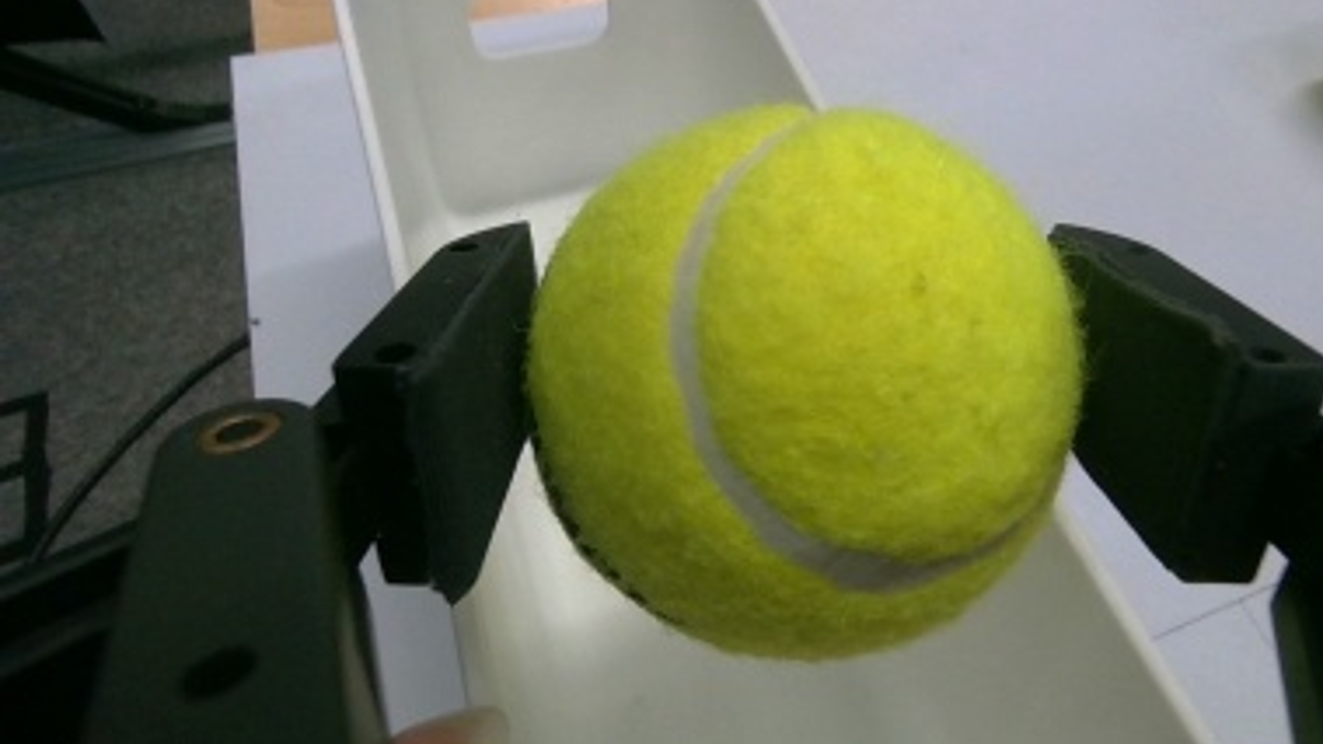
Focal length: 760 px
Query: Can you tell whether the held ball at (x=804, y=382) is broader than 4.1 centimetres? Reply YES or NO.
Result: YES
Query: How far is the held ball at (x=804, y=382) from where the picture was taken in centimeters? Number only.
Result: 6.0
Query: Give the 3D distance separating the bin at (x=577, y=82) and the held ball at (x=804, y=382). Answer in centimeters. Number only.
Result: 20.8
